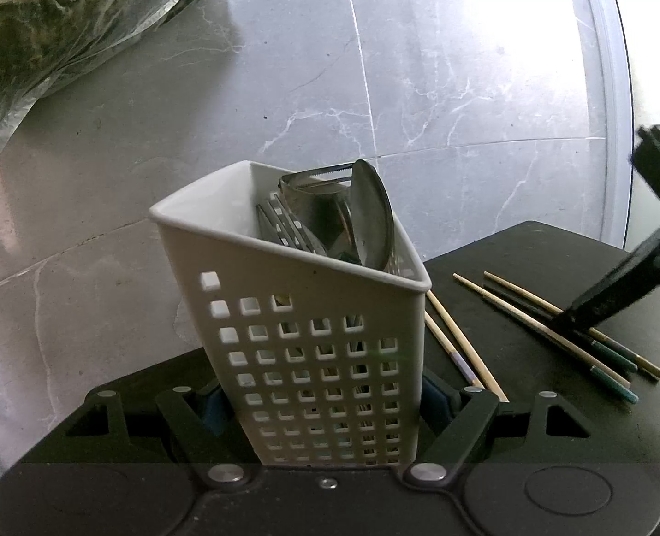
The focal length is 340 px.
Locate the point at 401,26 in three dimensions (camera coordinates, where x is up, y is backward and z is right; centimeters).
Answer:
(27.9, -31.9, 8.1)

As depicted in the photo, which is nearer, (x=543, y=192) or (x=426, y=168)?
(x=426, y=168)

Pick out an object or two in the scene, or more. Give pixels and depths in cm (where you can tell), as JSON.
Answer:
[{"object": "white perforated utensil basket", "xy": [315, 341]}, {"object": "spoon", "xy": [372, 216]}, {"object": "chopsticks", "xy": [550, 327], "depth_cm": 26.3}, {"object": "fork", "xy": [287, 226]}, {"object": "peeler", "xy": [319, 180]}]

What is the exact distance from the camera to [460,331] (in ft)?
0.93

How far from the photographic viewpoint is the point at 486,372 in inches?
9.13

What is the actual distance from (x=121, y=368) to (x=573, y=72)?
89.5 centimetres

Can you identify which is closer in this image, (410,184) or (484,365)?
(484,365)

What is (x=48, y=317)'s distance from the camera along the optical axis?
0.24 m

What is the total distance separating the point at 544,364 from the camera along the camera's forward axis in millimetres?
236

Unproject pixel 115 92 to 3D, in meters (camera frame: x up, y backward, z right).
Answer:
(0.150, -0.222, -0.180)

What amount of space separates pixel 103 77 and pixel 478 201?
473 millimetres

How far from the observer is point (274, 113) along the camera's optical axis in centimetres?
29.3

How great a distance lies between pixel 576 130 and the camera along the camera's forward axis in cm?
54.8

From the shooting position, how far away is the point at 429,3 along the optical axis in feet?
1.06

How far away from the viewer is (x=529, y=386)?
0.22 m

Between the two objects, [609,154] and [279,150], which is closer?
[279,150]

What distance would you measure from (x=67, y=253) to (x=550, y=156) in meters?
0.73

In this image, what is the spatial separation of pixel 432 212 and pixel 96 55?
392 mm
